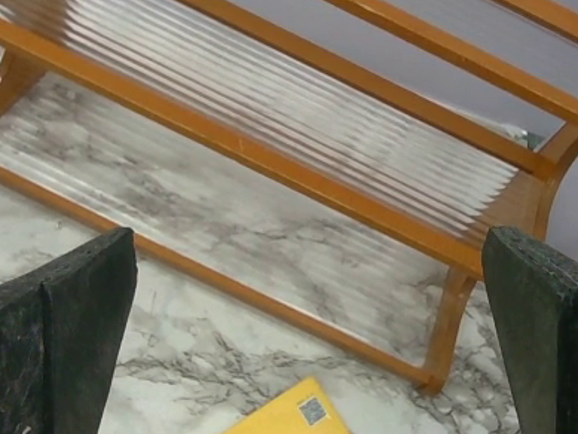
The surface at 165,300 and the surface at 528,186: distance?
It's about 332 mm.
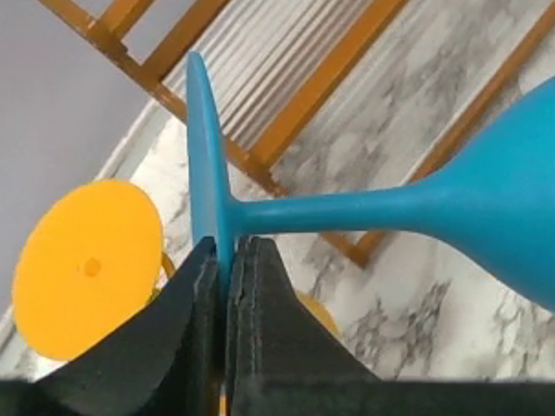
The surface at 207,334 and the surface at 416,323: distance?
It's about 489 mm.
